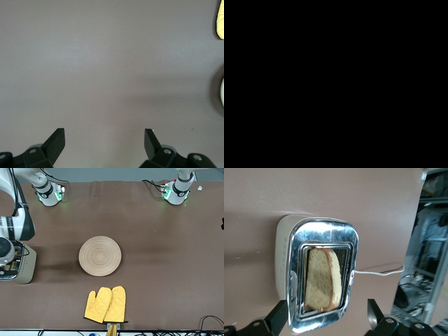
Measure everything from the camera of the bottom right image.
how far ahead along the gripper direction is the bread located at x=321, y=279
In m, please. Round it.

roughly 0.08 meters

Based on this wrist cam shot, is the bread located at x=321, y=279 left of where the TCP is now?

yes

